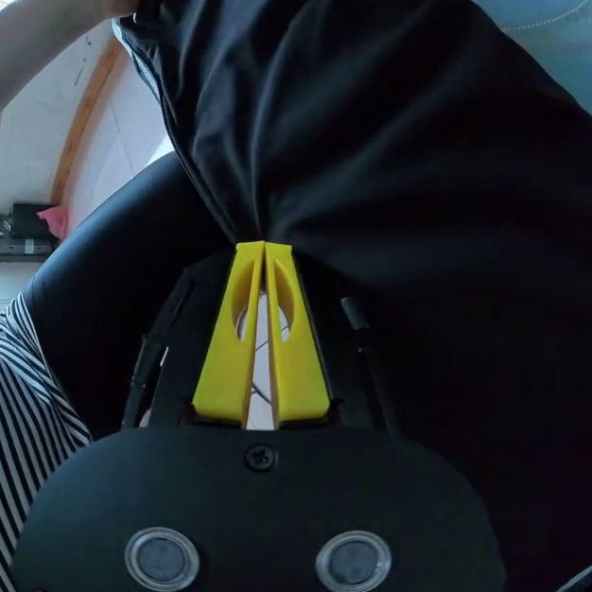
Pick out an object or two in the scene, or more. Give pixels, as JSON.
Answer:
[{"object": "pants", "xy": [409, 170]}]

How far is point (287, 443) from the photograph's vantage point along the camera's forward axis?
5.2 centimetres

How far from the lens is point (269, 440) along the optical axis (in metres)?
0.05

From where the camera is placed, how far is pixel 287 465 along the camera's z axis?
49 millimetres

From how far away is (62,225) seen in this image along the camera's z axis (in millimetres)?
2613
